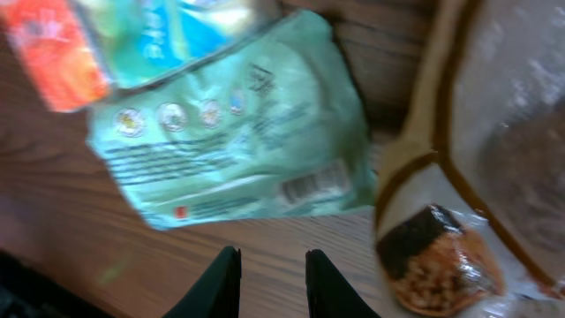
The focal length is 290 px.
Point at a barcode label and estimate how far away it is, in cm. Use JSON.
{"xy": [322, 185], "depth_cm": 11.2}
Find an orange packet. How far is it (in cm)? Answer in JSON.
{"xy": [46, 34], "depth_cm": 12.4}
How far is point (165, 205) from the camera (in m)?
0.129
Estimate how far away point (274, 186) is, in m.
0.116
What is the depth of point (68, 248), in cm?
28.0
